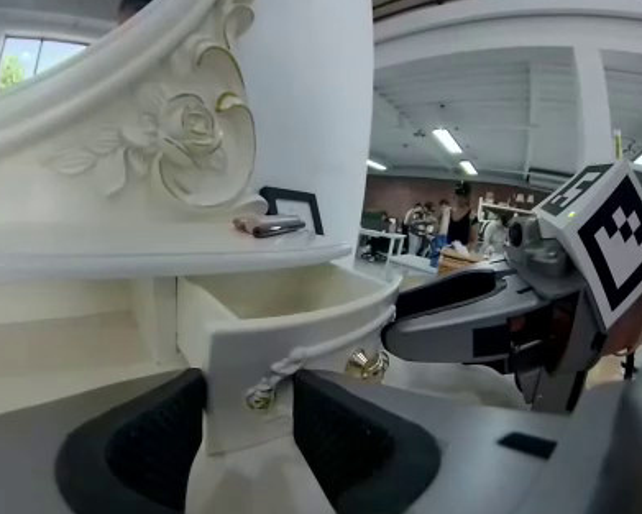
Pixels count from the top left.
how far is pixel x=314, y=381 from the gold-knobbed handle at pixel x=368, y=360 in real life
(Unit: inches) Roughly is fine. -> 2 in.
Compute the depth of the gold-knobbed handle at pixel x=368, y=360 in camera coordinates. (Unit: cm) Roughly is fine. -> 13 cm.
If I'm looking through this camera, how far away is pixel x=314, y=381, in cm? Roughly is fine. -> 9 cm.
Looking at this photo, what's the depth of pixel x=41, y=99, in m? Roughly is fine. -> 0.09 m.
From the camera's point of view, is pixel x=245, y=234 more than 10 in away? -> No.
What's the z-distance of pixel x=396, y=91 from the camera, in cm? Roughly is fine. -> 305 cm.
